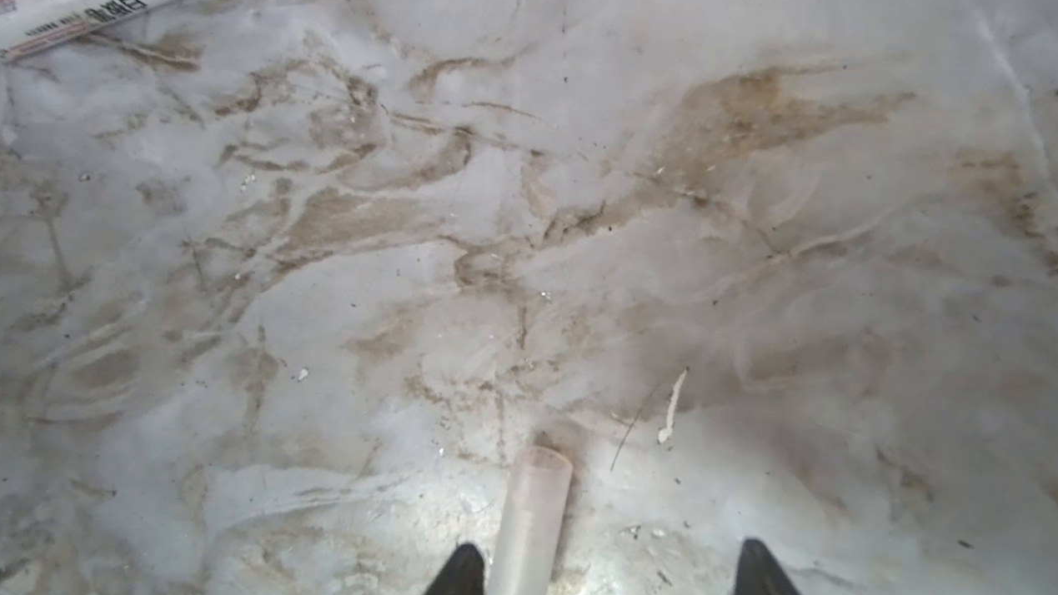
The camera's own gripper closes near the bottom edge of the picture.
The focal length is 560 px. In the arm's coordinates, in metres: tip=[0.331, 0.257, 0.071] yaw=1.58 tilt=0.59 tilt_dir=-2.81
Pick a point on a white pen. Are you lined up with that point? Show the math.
White pen: at (97, 0)
Going straight down, the gripper lands at: (655, 480)
Offset right in the image ≈ -0.168 m
Offset up in the image ≈ 0.129 m
Image right, in the arm's axes = (cos(yaw), sin(yaw)) = (cos(1.58), sin(1.58)) = (-0.009, 1.000)
Image up, in the arm's axes = (-sin(yaw), cos(yaw)) = (-1.000, -0.009)
Move = offset right × image right + offset up × image up = -0.168 × (-0.009, 1.000) + 0.129 × (-1.000, -0.009) = (-0.127, -0.169) m
Goal = tip + move = (0.331, 0.257) + (-0.127, -0.169) = (0.204, 0.088) m
Length of the move = √((-0.127)² + (-0.169)²) = 0.211 m
Lined up (within 0.02 m)? 0.211 ≥ 0.02, so no
